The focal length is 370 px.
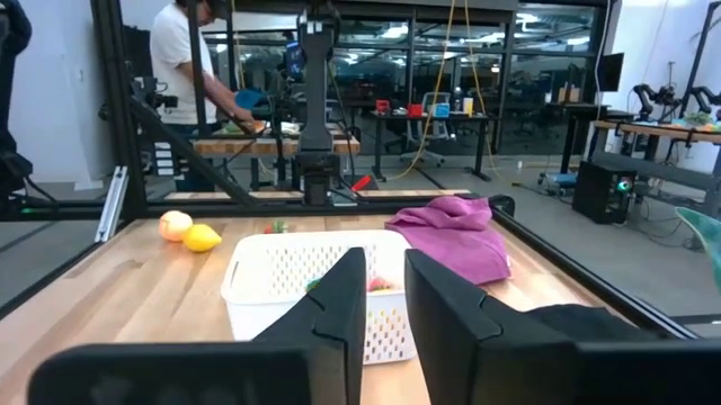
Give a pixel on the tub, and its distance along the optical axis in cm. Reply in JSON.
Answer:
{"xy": [294, 286], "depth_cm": 45.8}

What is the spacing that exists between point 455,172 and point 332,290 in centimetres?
457.9

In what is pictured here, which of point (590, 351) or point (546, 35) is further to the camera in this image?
point (546, 35)

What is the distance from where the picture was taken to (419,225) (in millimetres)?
714

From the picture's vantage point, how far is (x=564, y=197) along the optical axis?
394.0cm

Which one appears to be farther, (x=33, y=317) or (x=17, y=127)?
(x=17, y=127)

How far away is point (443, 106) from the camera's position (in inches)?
147.91

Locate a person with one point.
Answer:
(185,68)

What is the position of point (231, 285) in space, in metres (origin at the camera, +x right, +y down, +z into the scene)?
(-0.119, 0.078, 0.341)

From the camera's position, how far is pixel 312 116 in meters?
0.74

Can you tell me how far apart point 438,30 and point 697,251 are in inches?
118.16

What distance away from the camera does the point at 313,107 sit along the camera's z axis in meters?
0.74

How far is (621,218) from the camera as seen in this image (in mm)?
3253

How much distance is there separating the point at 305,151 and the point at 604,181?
3377mm

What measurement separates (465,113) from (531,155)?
126.2 cm

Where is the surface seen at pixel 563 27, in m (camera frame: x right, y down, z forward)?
(2.301, -1.956, 4.076)

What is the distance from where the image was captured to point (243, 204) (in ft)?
2.53

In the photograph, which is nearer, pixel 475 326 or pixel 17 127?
pixel 475 326

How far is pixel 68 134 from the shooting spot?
10.884 ft
